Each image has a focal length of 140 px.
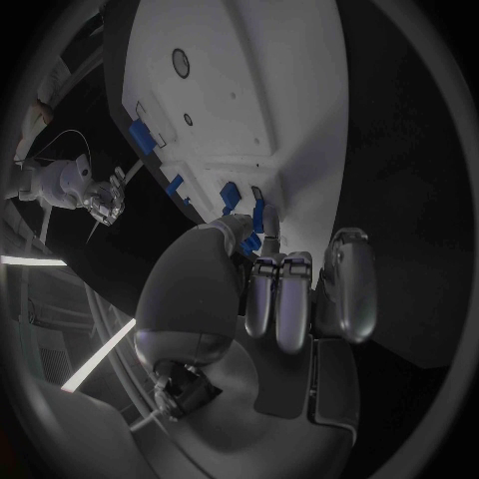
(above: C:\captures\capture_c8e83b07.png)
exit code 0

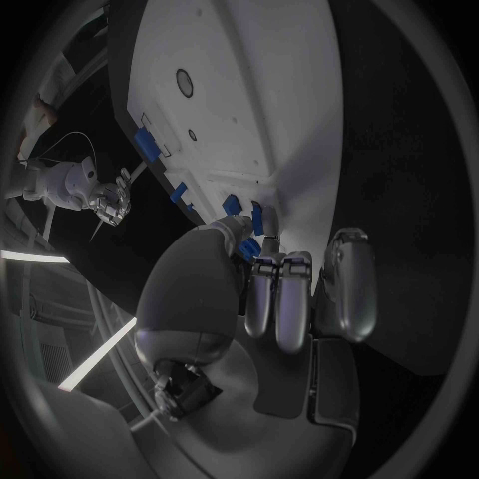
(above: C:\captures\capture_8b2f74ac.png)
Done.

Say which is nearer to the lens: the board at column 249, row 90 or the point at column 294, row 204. board at column 249, row 90
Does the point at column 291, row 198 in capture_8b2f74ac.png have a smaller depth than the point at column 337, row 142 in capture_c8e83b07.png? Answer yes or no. No
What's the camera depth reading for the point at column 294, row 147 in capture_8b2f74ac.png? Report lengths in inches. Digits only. 3.1
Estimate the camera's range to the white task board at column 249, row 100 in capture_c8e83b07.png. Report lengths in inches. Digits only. 2.6
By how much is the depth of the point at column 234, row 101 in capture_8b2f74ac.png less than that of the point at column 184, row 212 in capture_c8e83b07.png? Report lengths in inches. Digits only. 23.6
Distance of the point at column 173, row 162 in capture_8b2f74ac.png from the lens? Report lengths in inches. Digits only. 9.8
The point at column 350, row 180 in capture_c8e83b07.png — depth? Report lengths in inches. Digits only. 2.9
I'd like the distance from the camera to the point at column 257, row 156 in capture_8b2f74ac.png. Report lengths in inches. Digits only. 3.7
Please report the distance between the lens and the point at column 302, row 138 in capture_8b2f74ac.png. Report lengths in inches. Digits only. 2.8
